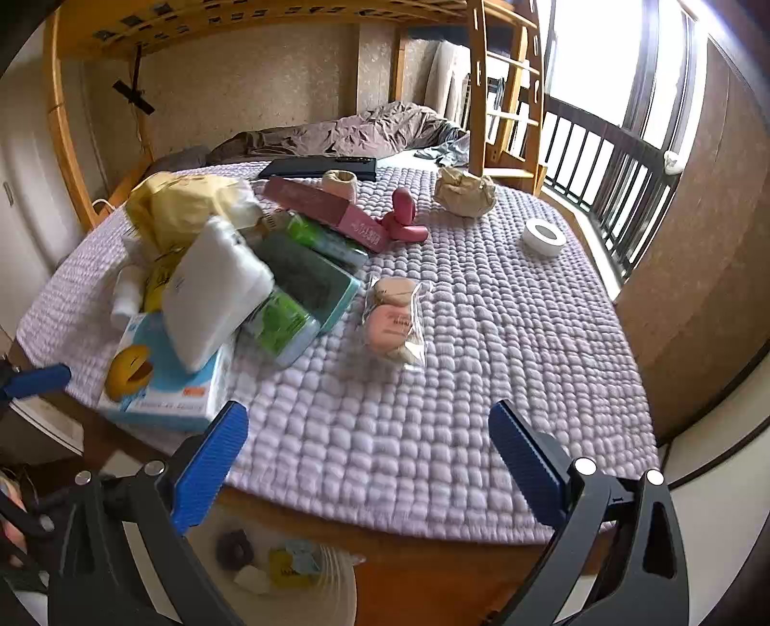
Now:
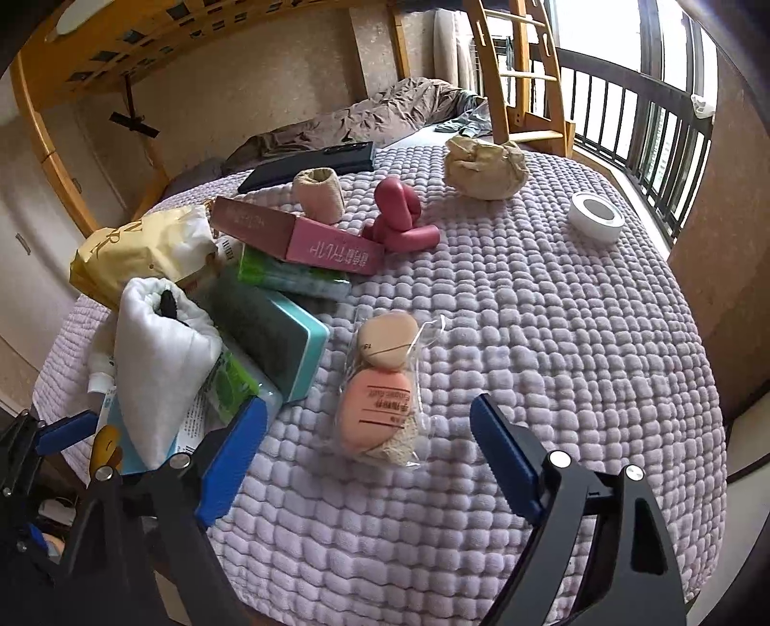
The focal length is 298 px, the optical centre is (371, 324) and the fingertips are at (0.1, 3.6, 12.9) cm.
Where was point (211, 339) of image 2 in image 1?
[271, 276]
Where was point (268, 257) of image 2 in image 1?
[320, 226]
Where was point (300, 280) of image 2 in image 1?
[336, 247]
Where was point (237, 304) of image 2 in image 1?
[285, 257]
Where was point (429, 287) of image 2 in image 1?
[419, 266]
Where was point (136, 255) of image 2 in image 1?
[200, 202]
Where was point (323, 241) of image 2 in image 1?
[359, 220]
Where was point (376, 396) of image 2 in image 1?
[393, 317]
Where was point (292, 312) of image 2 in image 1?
[335, 266]
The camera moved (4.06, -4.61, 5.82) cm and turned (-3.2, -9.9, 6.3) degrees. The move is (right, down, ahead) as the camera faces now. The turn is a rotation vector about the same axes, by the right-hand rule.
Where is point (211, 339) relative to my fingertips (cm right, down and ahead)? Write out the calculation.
Match in image 1: (271, 276)
Lens distortion: too large to triangulate
Estimated depth ≈ 12.7 cm
Right of the camera ≈ -7.6 cm
Down from the camera ≈ 0.7 cm
Offset = (right, down, depth) - fingertips = (-7.6, 0.7, 12.7) - (0.1, 3.6, 12.9) = (-7.7, -2.9, -0.2) cm
Would closing now pinch that exact spot? no
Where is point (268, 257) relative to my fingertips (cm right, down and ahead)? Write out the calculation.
Match in image 1: (320, 226)
Lens distortion: small
Without the rotation = (320, 226) rotated by (3.2, 9.9, -6.3) degrees = (360, 213)
Shift in x = 360 - 268 = 92 px
Pixels from centre = 360 - 371 = -11 px
Depth = (focal length · move right - pixels from centre · move ahead) / shift = (298 · 4.06 - (-11) · 5.82) / 92 = (1209.88 - (-64.02)) / 92 = 1273.9 / 92 = 13.8 cm
Right of the camera ≈ -5.1 cm
Down from the camera ≈ -3.3 cm
Offset = (right, down, depth) - fingertips = (-5.1, -3.3, 13.8) - (0.1, 3.6, 12.9) = (-5.2, -6.9, 0.9) cm
Would closing now pinch that exact spot? no
